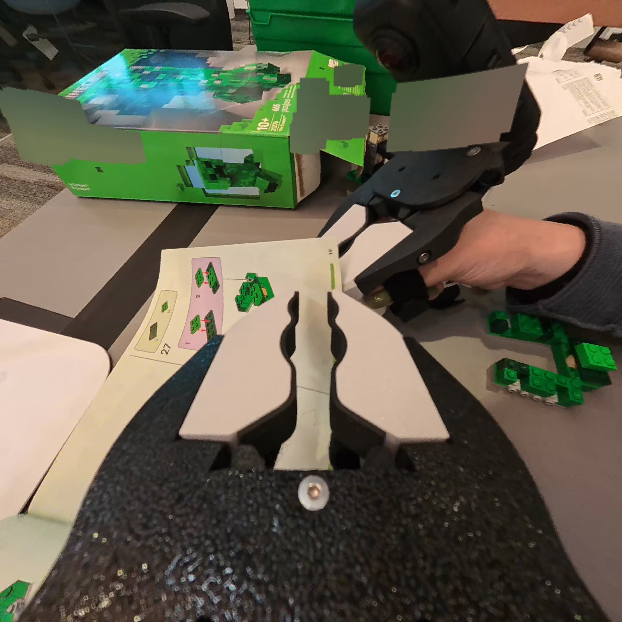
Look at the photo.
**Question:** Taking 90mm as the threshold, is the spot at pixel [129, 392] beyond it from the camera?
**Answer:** Yep

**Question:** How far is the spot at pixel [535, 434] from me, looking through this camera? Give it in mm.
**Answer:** 176

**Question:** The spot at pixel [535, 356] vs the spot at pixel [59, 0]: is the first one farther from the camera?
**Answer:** Nope

